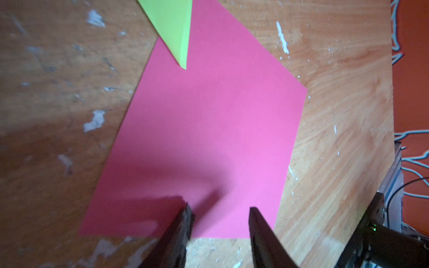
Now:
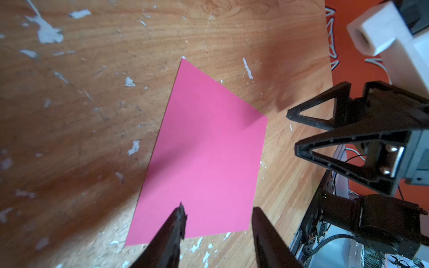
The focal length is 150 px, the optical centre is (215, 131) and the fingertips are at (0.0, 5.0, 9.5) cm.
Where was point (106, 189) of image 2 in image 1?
[39, 179]
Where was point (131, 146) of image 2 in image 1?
[89, 118]
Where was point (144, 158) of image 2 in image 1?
[110, 140]
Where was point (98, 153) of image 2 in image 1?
[29, 120]
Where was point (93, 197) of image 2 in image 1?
[13, 190]
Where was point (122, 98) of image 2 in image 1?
[81, 41]
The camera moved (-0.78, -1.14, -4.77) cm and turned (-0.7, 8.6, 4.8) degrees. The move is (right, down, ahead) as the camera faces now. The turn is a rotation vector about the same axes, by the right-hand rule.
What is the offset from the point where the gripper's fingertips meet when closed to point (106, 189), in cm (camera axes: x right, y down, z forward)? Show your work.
In image 1: (39, 179)
Lens distortion: small
Without the rotation = (39, 179) rotated by (0.7, -8.6, -4.8) degrees = (-19, 206)
Disparity in x = -19 - 106 = -125 px
Pixels from centre = -19 - 215 = -234 px
Depth = (focal length * move right - pixels from centre * move ahead) / disparity = (150 * (-0.78) - (-234) * (-4.77)) / (-125) = (-117 - 1116.18) / (-125) = -1233.18 / (-125) = 9.9 cm
Right of the camera ~ -7.2 cm
Down from the camera ~ 3.6 cm
Offset = (right, down, depth) - fingertips = (-7.2, 3.6, 9.9) - (0.0, 5.0, 9.5) = (-7.2, -1.4, 0.4) cm
If I closed now, would that point be between the fingertips? no
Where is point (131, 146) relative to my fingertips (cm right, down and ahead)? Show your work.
In image 1: (89, 118)
Lens distortion: small
Without the rotation = (89, 118) rotated by (0.7, -8.6, -4.8) degrees = (44, 127)
Disparity in x = 44 - 131 = -87 px
Pixels from centre = 44 - 215 = -171 px
Depth = (focal length * move right - pixels from centre * move ahead) / disparity = (150 * (-0.78) - (-171) * (-4.77)) / (-87) = (-117 - 815.67) / (-87) = -932.67 / (-87) = 10.7 cm
Right of the camera = (x - centre x) * depth / focal length = (131 - 215) * 10.7 / 150 = -6.0 cm
Down from the camera = (y - centre y) * depth / focal length = (146 - 131) * 10.7 / 150 = 1.1 cm
Offset = (right, down, depth) - fingertips = (-6.0, 1.1, 10.7) - (0.0, 5.0, 9.5) = (-6.0, -3.9, 1.2) cm
If I closed now, would that point be between the fingertips? no
